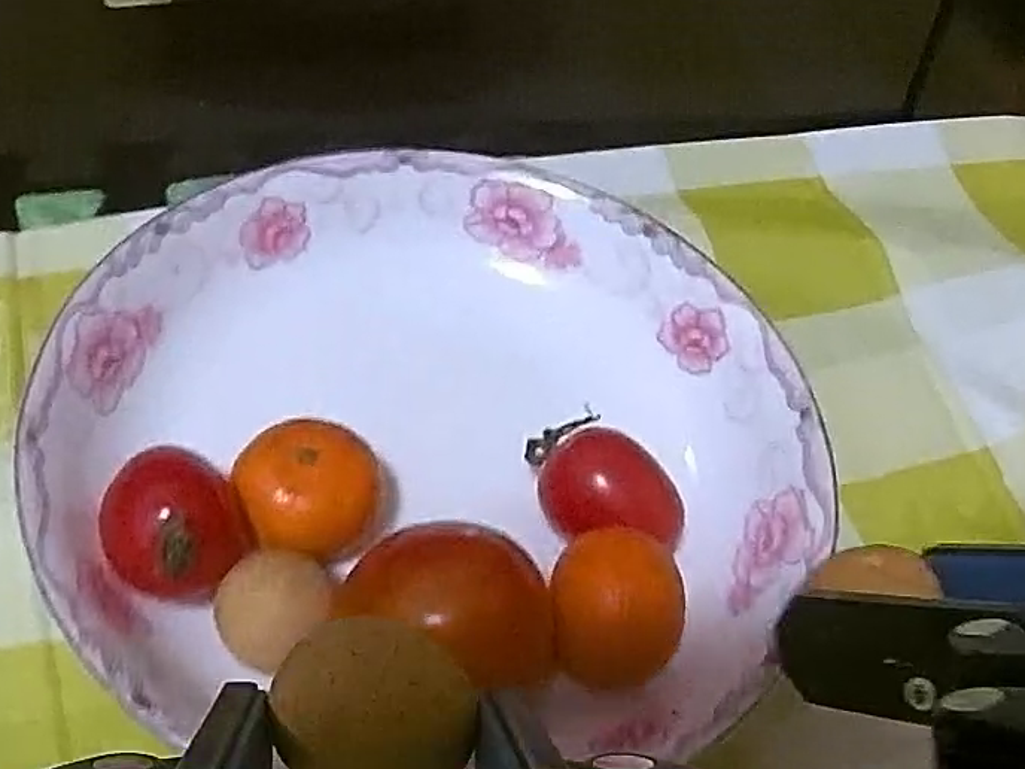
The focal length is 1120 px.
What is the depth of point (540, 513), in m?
0.265
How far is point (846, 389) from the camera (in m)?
0.300
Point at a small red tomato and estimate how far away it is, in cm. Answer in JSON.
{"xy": [172, 516], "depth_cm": 22.1}
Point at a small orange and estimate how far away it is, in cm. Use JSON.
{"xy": [304, 482], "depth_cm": 23.7}
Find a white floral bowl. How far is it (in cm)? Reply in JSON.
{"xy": [453, 307], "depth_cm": 29.8}
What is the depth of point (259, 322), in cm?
28.7
